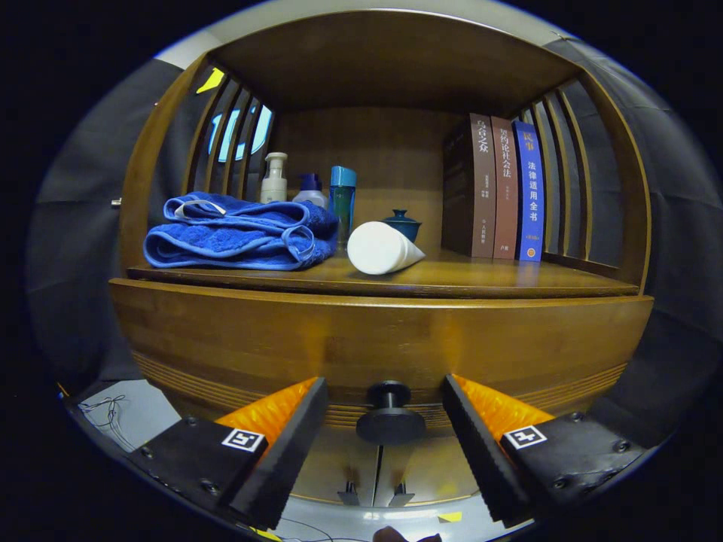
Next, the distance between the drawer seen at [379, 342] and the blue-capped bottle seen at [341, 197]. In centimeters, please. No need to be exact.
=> about 28 cm
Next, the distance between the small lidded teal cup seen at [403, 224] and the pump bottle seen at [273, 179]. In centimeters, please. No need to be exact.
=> about 23 cm
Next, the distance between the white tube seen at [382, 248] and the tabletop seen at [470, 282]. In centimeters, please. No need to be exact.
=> about 6 cm
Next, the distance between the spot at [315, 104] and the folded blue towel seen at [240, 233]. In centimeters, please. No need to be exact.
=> about 47 cm
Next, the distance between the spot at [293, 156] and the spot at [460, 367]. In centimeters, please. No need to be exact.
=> about 53 cm
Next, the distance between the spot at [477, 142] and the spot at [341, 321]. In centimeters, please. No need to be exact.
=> about 35 cm
